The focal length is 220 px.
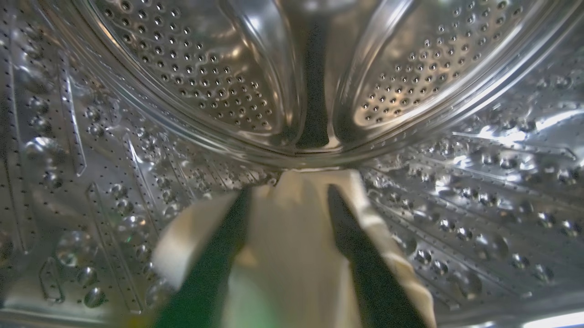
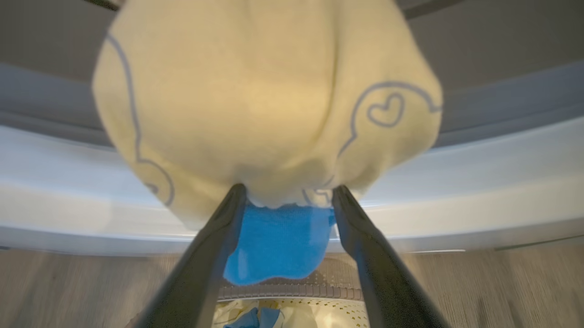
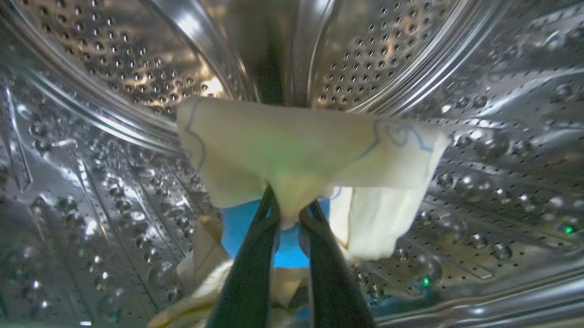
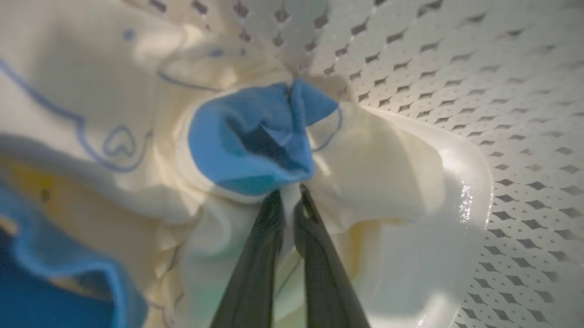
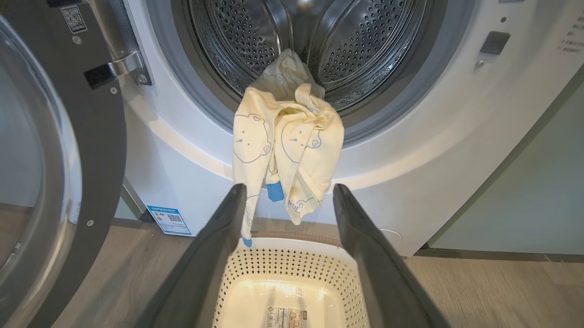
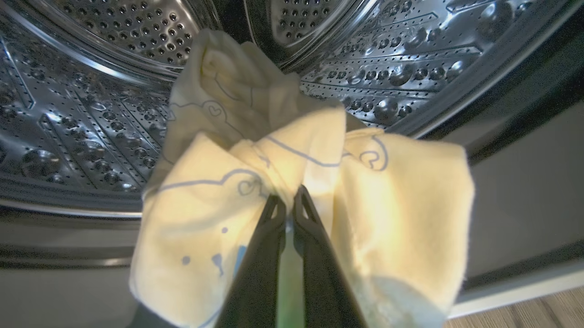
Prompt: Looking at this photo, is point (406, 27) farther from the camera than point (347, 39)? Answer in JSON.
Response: {"value": false}

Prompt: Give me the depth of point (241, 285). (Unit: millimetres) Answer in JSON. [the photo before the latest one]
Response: {"value_mm": 486}

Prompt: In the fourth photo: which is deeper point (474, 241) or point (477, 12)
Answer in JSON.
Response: {"value": "point (474, 241)"}

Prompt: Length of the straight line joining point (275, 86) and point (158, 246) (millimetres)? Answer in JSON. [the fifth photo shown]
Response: {"value_mm": 500}

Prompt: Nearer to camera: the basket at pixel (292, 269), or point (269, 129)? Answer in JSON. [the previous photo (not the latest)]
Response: {"value": "point (269, 129)"}

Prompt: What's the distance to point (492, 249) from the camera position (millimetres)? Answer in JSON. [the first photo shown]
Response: {"value_mm": 190}

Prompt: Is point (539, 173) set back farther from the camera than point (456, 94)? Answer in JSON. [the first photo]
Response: {"value": false}

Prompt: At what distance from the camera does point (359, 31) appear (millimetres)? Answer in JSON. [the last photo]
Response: {"value_mm": 286}

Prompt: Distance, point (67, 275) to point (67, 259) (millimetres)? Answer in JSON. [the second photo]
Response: {"value_mm": 23}

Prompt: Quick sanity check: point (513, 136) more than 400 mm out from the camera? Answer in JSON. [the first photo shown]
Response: {"value": false}

